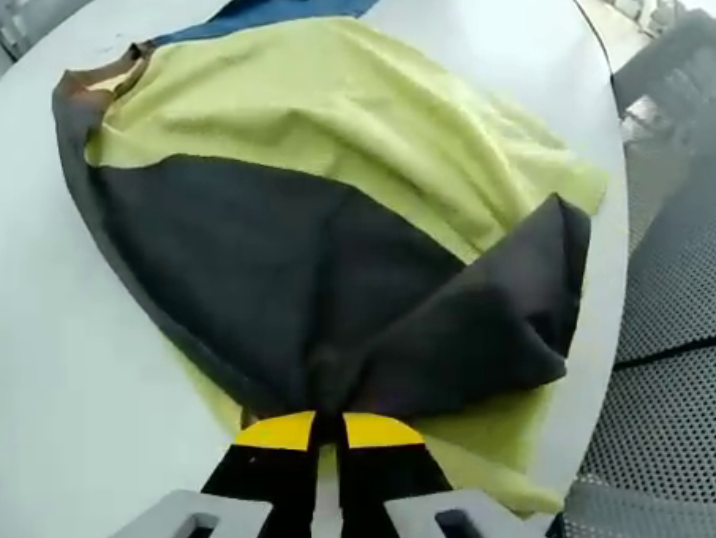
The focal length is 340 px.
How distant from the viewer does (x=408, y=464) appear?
0.075 meters

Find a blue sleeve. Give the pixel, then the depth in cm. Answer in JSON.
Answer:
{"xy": [312, 0], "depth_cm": 26.4}

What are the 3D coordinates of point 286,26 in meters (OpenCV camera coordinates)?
(-0.057, -0.218, 0.238)

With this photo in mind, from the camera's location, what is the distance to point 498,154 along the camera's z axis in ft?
0.583

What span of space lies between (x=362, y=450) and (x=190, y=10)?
0.479m

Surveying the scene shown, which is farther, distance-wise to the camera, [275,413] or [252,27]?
[252,27]

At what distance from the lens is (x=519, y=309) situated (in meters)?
0.096

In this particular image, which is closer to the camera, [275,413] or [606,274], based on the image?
[275,413]

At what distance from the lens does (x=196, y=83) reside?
0.204 meters

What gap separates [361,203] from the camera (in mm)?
156

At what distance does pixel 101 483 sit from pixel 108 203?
156 millimetres

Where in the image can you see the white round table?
(11, 314)

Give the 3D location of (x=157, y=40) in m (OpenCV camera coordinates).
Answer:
(-0.195, -0.234, 0.235)

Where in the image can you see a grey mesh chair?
(707, 329)

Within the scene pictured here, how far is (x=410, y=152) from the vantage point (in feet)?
0.573

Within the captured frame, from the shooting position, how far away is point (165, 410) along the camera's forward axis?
0.393 ft

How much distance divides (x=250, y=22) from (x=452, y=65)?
19.4 centimetres

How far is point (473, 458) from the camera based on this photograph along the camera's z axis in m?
0.115

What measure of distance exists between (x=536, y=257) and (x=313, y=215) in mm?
96
